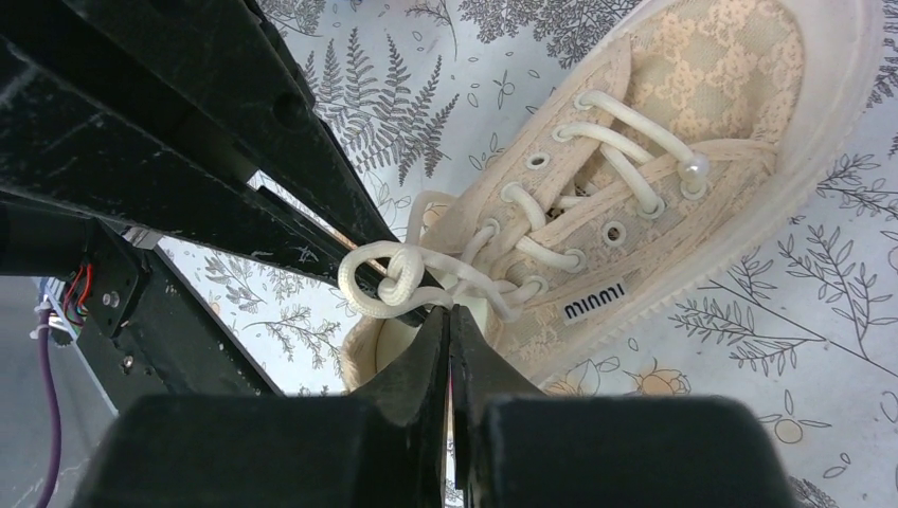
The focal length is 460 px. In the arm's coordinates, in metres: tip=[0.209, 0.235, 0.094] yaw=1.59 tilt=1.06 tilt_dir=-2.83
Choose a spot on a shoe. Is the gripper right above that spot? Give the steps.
Shoe: at (668, 158)
Where the gripper would land: (535, 313)
Gap right in the image ≈ 0.066 m
Gap up in the image ≈ 0.053 m
Image right, in the arm's axes = (cos(yaw), sin(yaw)) = (cos(1.59), sin(1.59)) = (-0.019, 1.000)
Image up, in the arm's axes = (-sin(yaw), cos(yaw)) = (-1.000, -0.019)
Move = gap right · image right + gap up · image up = 0.066 · (-0.019, 1.000) + 0.053 · (-1.000, -0.019) = (-0.054, 0.065) m
Target = tip + move = (0.209, 0.235) + (-0.054, 0.065) = (0.155, 0.300) m
Distance to move = √((-0.054)² + 0.065²) = 0.085 m
Lined up (within 0.02 m)? 0.085 ≥ 0.02, so no
